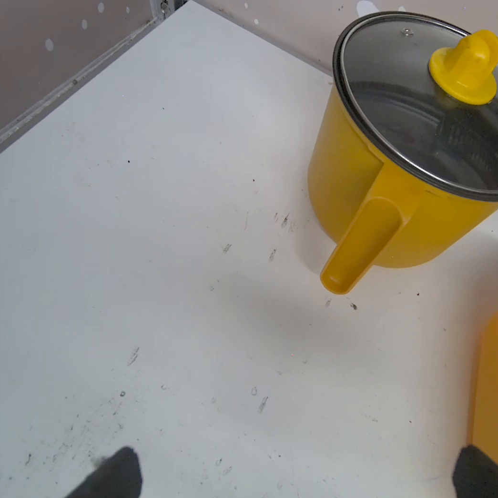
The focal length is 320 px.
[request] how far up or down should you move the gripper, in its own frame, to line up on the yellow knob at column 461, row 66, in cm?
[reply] Up 10.9 centimetres
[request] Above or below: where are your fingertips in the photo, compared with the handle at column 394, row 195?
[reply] Below
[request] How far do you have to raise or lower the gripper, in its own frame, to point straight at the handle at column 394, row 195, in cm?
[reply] Up 4.4 centimetres
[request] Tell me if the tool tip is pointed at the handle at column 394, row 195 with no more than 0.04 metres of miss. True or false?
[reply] False
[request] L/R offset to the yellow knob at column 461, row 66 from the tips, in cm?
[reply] Right 10.4 centimetres
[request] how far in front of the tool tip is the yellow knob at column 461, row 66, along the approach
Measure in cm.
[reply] 17.4 centimetres
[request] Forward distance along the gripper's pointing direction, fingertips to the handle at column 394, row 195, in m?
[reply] 0.125 metres
